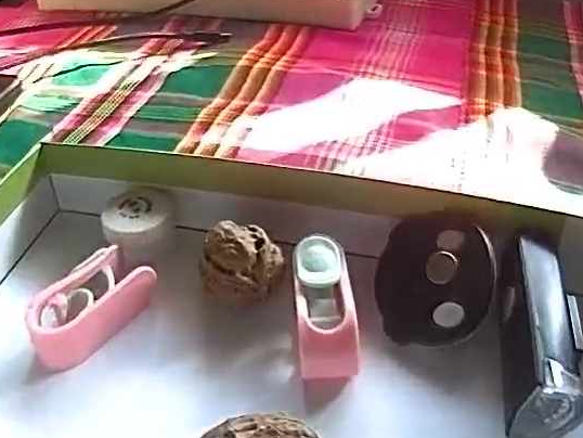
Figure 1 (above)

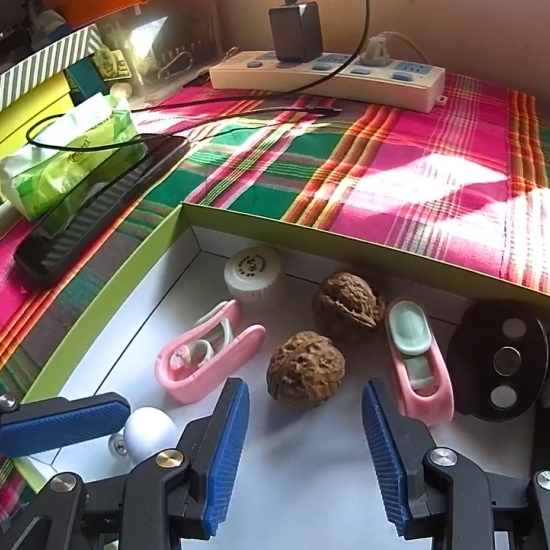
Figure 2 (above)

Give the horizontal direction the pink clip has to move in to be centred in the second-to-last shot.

Right

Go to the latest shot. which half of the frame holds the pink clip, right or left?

Right

